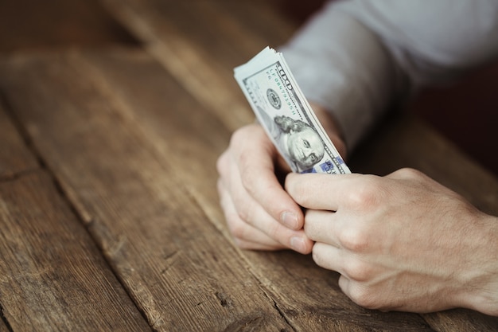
Distance of the hundred dollar bill near x=288, y=114 from the lens?
[A] 583 mm
[B] 1139 mm
[A]

